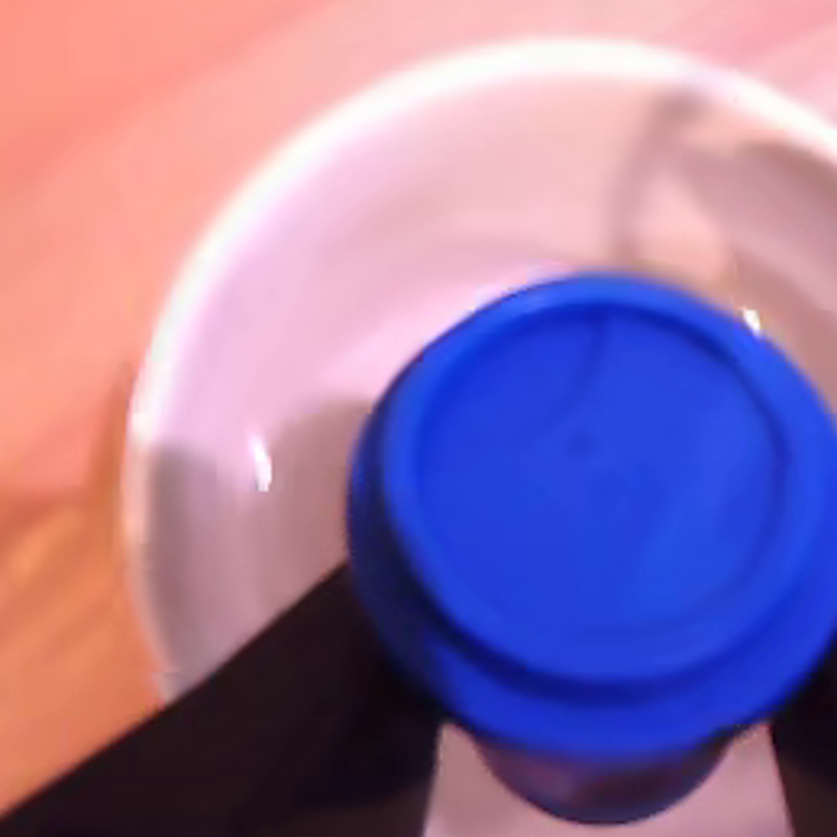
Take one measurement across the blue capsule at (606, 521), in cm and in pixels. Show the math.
True size ≈ 3.1 cm
Endpoints: (428, 694), (782, 353)
Apparent size = √((782 − 428)² + (694 − 353)²) = 492 px
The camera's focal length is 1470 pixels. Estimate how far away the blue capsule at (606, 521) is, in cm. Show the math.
Depth = focal length × true size ÷ apparent size = 1470 × 3.1 ÷ 492 = 9.3 cm
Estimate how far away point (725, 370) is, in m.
0.095
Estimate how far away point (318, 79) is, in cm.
22.0
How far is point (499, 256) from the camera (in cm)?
18.0
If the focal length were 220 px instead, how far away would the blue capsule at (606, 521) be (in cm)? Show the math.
Depth = focal length × true size ÷ apparent size = 220 × 3.1 ÷ 492 = 1.4 cm
